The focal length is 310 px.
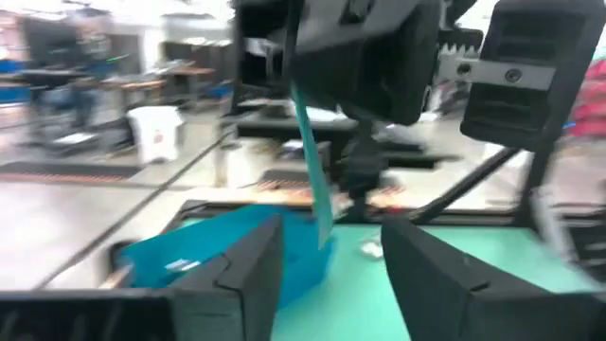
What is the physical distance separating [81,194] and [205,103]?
3.163 meters

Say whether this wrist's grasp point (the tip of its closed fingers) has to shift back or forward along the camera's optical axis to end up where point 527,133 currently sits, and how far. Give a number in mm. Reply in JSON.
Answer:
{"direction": "forward", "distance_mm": 32}

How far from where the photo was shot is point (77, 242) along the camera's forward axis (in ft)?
6.774

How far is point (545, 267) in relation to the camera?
529 millimetres

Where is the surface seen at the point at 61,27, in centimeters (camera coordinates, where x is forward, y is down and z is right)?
(343.5, -164.6, -277.0)

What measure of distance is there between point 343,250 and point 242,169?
301.2cm

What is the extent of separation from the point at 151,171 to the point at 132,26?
8.377ft

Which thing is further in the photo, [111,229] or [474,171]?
[111,229]

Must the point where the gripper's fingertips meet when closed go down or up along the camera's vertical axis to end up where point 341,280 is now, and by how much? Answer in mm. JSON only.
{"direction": "down", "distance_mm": 148}

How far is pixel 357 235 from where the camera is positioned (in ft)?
1.978

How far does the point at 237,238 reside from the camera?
0.552 metres

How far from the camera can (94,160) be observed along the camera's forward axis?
3.592 metres

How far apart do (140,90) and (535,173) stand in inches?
196.65

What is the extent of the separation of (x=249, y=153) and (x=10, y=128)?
11.282ft

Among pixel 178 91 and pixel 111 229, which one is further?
pixel 178 91

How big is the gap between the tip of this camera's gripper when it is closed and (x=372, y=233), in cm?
52.8

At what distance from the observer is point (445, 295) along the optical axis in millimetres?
67

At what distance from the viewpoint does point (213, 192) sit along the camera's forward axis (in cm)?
75.6

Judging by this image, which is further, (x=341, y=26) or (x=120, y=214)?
(x=120, y=214)

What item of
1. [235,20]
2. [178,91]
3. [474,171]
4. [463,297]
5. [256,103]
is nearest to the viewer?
[463,297]

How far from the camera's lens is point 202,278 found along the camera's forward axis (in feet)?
0.200

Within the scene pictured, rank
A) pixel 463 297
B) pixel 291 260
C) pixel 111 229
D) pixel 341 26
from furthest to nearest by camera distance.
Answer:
pixel 111 229 → pixel 291 260 → pixel 341 26 → pixel 463 297

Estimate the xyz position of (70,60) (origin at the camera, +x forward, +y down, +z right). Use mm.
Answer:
(3582, -1337, -2778)

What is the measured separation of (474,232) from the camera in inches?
24.74

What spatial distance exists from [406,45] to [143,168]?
3.819 m

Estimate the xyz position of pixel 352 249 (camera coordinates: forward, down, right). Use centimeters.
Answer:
(55.6, 13.8, 8.5)

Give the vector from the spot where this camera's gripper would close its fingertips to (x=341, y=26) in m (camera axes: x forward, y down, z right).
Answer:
(0.033, -0.088, 0.007)
